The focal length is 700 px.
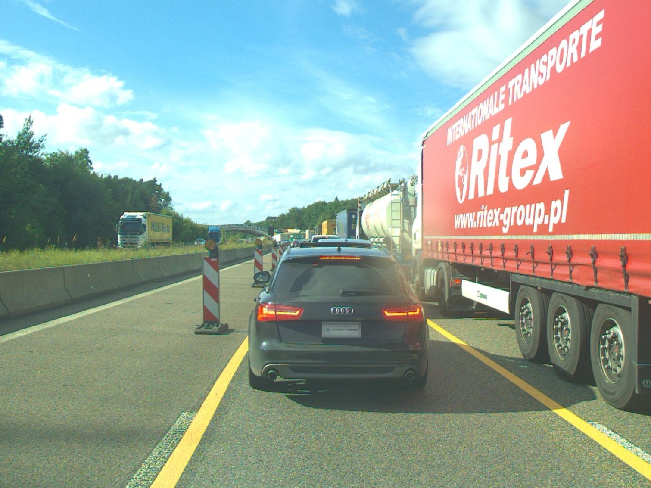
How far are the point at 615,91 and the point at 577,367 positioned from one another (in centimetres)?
289

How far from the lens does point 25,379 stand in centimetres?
763

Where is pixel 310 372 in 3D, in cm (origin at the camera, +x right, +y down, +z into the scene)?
(-13, 111, 631)

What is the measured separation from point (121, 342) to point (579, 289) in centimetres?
660

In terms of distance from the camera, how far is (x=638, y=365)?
6.18 meters

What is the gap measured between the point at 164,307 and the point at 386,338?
10.3m

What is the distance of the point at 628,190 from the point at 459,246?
6.87m

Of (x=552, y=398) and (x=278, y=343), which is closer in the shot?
(x=278, y=343)

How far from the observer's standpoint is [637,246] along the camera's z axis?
19.4ft

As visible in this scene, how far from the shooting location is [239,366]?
8.50 m

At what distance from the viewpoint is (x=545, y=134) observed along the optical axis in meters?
8.30

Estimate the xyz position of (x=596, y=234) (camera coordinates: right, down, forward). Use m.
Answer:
(2.66, -0.08, 6.79)

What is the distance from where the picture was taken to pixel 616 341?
21.6 ft

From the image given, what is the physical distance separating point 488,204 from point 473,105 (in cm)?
201

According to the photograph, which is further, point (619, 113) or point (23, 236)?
point (23, 236)

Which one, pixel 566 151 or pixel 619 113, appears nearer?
pixel 619 113

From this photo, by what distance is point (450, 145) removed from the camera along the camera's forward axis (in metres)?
14.0

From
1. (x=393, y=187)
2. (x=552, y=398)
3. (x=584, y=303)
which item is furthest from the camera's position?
(x=393, y=187)

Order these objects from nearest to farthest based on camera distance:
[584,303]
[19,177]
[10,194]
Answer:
[584,303], [10,194], [19,177]

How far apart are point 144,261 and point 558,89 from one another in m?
19.3

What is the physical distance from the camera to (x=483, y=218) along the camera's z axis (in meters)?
11.3

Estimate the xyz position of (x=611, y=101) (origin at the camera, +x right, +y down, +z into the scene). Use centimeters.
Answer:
(270, -128, 652)

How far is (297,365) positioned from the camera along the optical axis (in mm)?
6296
